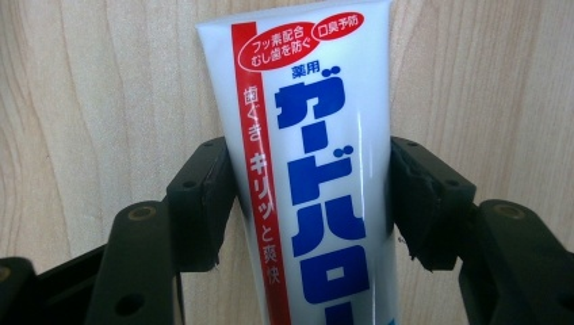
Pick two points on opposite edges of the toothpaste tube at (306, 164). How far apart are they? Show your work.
Actual size ≈ 4.2 cm
Edge pixels: (233, 166), (387, 162)
Size in pixels = √((387 − 233)² + (166 − 162)²) = 154 px
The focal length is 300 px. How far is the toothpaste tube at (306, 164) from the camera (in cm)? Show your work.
Depth = focal length × actual size ÷ size in pixels = 300 × 4.2 ÷ 154 = 8.2 cm
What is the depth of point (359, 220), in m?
0.07
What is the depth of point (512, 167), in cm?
10.8
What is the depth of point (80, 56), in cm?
10.2
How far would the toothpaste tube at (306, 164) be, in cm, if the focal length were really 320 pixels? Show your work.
Depth = focal length × actual size ÷ size in pixels = 320 × 4.2 ÷ 154 = 8.7 cm
